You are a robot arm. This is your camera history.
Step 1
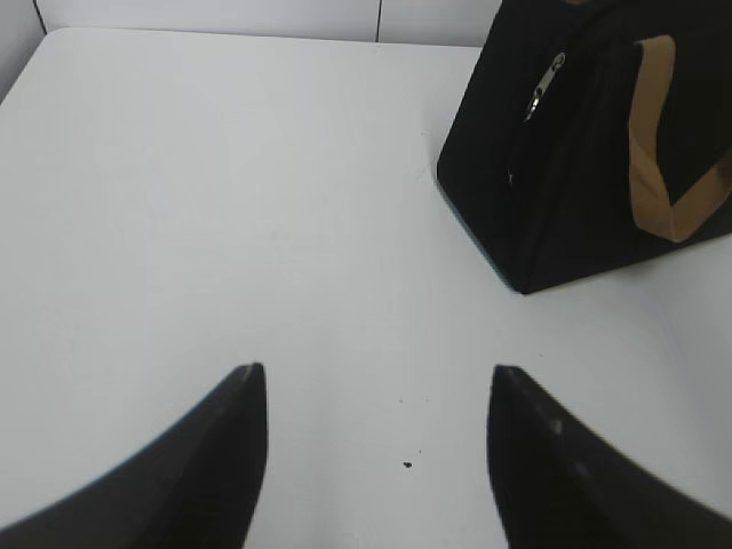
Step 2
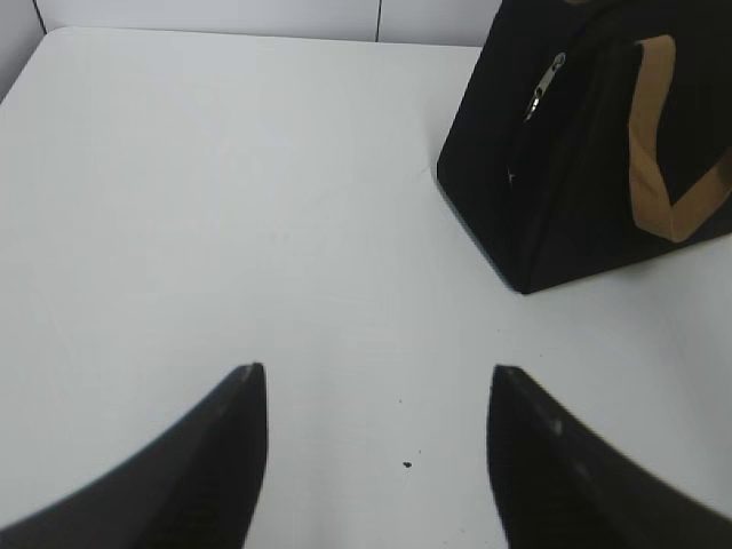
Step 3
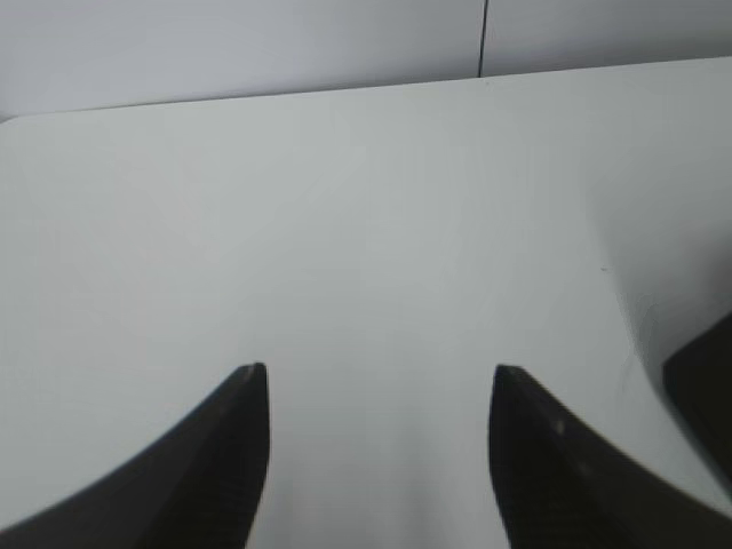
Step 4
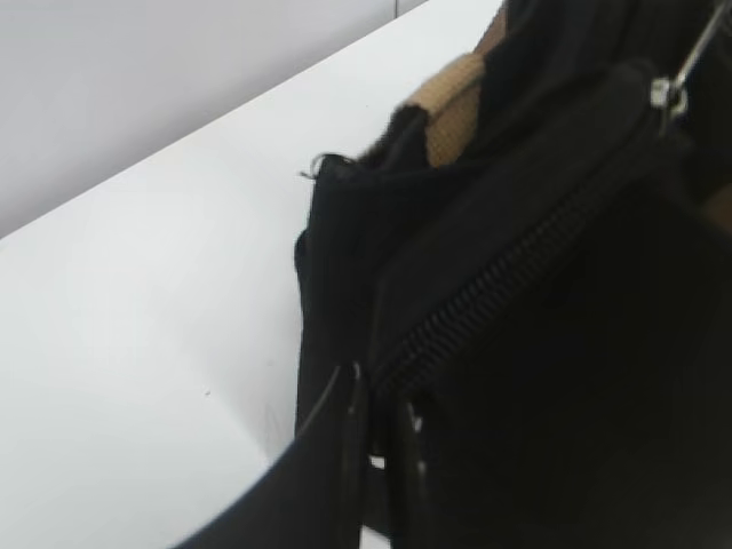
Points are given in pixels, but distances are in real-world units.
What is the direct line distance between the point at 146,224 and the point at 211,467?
172 mm

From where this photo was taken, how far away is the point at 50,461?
267 mm

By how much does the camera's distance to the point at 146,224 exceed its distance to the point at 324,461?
285 mm

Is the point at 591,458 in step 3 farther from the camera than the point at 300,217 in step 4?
no

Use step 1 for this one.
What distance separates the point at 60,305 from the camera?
395 mm

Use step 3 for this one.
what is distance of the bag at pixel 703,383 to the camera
247 mm

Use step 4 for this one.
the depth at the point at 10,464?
266 mm

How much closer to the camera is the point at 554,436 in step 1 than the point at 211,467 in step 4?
174 mm

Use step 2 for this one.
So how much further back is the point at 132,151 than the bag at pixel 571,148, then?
164 mm

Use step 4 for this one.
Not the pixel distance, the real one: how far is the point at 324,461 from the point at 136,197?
343 mm

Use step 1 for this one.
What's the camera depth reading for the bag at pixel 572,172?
361 mm

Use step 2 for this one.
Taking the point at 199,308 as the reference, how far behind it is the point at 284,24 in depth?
282 mm

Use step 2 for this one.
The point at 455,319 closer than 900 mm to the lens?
yes

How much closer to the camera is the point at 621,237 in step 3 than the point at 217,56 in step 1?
336 mm

